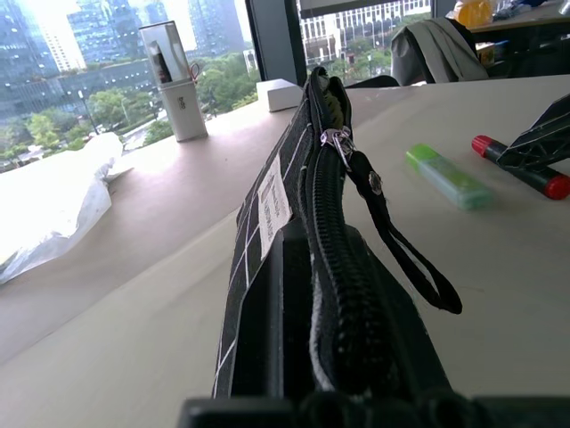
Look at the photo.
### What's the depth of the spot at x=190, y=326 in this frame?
21.1cm

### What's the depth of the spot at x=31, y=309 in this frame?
26.1cm

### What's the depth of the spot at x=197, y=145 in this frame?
59.3cm

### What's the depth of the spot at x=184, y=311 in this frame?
22.4cm

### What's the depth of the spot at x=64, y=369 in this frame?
20.0cm

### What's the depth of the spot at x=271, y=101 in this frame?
70.4cm

